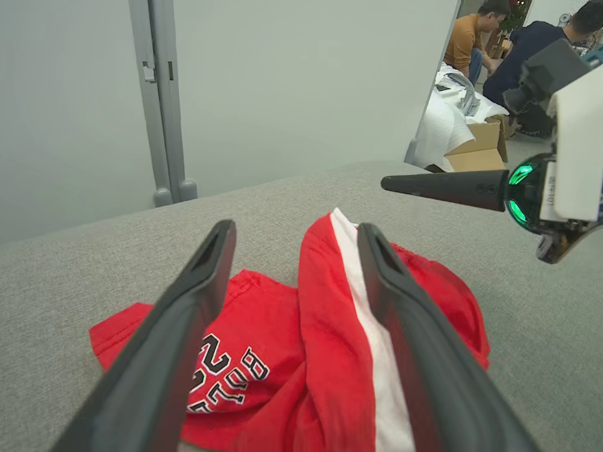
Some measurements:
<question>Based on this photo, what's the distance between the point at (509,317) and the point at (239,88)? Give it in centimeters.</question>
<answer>66.2 centimetres</answer>
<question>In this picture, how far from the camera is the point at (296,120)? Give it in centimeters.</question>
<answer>83.4 centimetres</answer>
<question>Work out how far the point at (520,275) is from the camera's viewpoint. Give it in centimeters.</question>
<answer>33.7 centimetres</answer>
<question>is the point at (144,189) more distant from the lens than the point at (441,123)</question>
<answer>no</answer>
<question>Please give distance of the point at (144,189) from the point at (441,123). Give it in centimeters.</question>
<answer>100.3 centimetres</answer>
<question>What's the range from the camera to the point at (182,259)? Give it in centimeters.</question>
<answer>28.4 centimetres</answer>
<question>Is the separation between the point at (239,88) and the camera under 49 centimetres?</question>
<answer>no</answer>
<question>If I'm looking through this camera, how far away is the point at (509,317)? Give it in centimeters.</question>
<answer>28.4 centimetres</answer>
